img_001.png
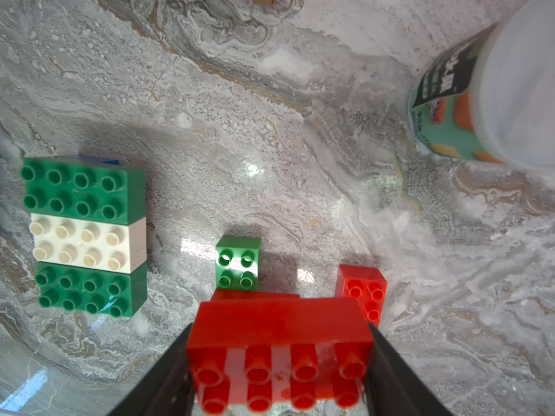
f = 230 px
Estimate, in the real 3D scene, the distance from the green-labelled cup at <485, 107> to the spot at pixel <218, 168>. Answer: Looks like 15.4 cm.
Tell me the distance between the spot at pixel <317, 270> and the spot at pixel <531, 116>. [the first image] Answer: Estimated: 14.6 cm.
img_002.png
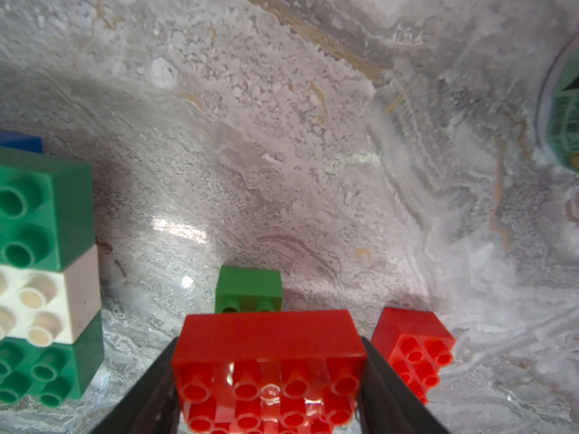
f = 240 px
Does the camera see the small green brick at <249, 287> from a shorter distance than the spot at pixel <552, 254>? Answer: yes
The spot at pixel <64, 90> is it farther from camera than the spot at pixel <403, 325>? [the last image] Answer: no
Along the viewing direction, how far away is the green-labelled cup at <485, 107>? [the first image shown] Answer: I'd estimate 9.6 cm.
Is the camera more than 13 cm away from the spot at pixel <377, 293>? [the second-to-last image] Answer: yes
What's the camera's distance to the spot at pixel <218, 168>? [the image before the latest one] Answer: Depth: 17.5 cm.
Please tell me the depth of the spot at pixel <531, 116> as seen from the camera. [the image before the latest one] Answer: Looks like 9.4 cm.
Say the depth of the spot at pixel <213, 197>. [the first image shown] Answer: It's 18.1 cm away.
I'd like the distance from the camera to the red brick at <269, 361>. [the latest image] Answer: Somewhere near 7.8 cm.
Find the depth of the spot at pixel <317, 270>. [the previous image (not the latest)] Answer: Estimated at 19.2 cm.
